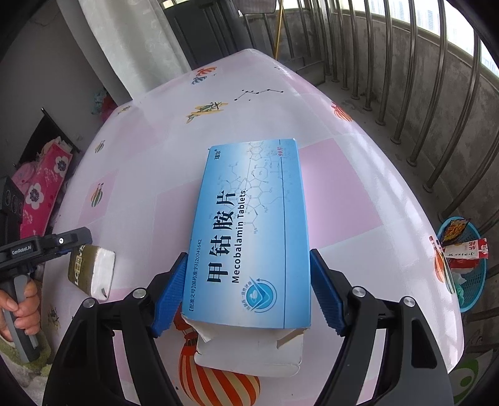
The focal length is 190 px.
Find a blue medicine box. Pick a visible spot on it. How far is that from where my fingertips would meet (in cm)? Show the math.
Where the fingertips would meet: pixel (249, 259), depth ≈ 12.9 cm
Blue medicine box: pixel (248, 272), depth ≈ 9.1 cm
Ahead = object depth - fingertip depth = 9.1 - 12.9 = -3.8 cm
Right of the fingertips ≈ -0.1 cm
Down from the fingertips ≈ -0.4 cm
Distance = √(ahead² + right² + down²) = √((-3.8)² + (-0.1)² + (-0.4)²) = 3.8 cm
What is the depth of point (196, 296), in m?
0.088
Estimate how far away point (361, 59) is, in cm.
69.7
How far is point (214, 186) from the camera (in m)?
0.125
